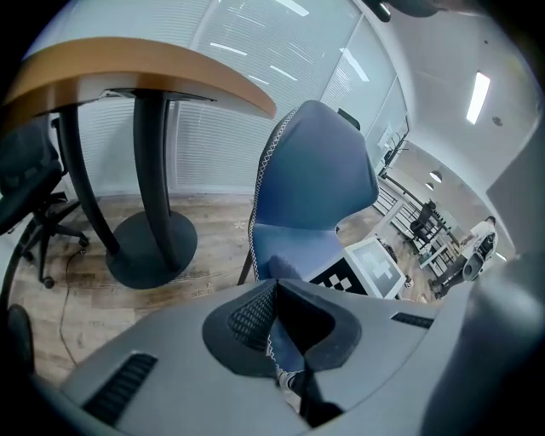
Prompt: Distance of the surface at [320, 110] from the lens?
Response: about 26.3 centimetres

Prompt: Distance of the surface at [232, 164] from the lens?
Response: about 103.3 centimetres

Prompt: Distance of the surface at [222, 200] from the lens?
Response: about 107.0 centimetres

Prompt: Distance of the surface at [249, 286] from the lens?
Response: about 9.1 centimetres

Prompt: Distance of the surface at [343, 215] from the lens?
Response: about 46.5 centimetres

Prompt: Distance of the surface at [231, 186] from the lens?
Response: about 116.7 centimetres

